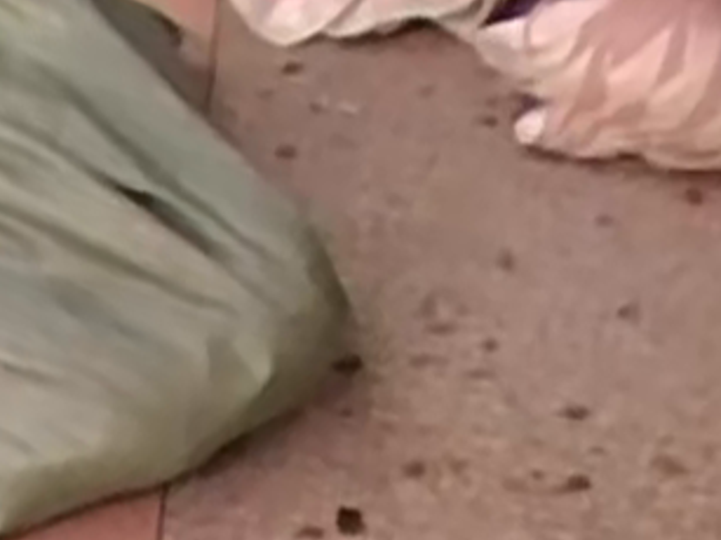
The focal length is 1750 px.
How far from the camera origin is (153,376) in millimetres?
1221

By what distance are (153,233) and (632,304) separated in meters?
0.52

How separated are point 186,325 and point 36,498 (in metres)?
0.17

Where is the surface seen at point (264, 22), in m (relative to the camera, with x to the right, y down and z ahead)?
(-0.111, -0.287, 2.013)

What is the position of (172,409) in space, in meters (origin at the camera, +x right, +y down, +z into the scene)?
(-0.132, 0.098, 1.225)

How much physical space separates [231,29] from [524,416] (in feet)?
2.31

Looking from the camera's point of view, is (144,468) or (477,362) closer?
(144,468)

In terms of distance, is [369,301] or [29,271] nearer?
[29,271]

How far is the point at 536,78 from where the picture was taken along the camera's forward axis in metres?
1.93

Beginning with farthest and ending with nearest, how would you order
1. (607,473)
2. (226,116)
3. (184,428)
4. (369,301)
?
(226,116)
(369,301)
(607,473)
(184,428)

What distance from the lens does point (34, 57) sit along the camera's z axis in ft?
4.79

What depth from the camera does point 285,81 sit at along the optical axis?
6.268 ft

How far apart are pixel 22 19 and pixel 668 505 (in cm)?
66.4

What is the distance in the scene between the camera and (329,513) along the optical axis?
1.34m

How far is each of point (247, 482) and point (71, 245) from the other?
22.7 cm

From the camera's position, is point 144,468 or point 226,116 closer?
point 144,468

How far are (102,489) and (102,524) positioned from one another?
0.03 metres

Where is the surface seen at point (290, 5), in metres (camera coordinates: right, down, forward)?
(-0.082, -0.310, 2.039)

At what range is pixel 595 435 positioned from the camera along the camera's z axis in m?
1.44

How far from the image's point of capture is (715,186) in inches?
70.43

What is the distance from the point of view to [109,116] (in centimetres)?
138.9

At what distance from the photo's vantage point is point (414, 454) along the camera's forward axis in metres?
1.41

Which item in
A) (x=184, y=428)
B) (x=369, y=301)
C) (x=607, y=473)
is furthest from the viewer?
(x=369, y=301)
